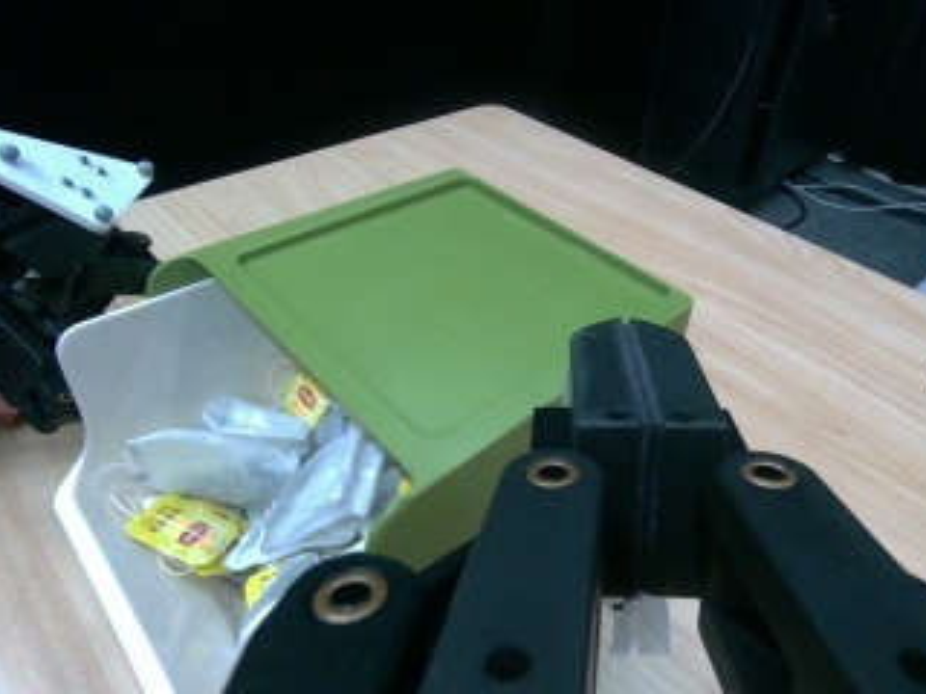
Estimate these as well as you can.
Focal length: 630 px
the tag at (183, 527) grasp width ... 33 mm
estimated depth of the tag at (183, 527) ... 237 mm
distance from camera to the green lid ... 223 mm
